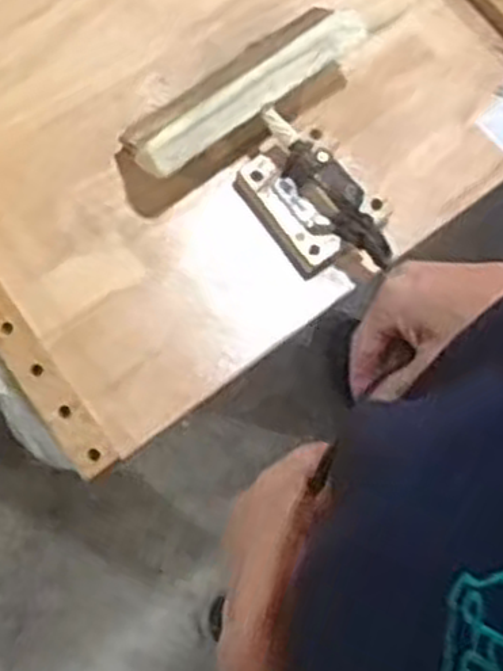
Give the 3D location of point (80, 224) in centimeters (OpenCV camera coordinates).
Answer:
(-14.0, -9.1, 77.9)

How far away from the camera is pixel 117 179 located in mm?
788

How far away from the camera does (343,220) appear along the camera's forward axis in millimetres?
768

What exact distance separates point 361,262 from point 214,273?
0.118 metres

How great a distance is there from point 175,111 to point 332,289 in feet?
0.631

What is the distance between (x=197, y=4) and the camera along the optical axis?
83.4 cm

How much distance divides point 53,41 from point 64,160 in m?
0.112

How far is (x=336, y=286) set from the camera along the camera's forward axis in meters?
0.801

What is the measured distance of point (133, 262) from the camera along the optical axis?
0.778 metres

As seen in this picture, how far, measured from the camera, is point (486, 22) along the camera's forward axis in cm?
83.9

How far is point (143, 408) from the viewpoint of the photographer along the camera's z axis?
75.8cm

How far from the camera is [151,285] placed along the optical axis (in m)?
0.778

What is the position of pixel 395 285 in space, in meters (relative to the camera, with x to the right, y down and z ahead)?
(0.086, -0.032, 0.600)

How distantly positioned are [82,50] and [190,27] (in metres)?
0.097

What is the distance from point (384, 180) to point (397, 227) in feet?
0.139

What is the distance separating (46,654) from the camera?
1.426 metres

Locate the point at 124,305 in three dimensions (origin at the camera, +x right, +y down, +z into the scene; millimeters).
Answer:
(-102, -25, 769)
